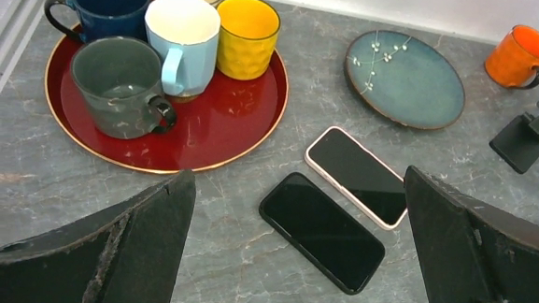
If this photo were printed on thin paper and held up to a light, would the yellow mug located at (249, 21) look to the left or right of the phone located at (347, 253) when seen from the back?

Right.

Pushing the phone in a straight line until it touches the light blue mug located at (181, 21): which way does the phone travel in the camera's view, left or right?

Left.

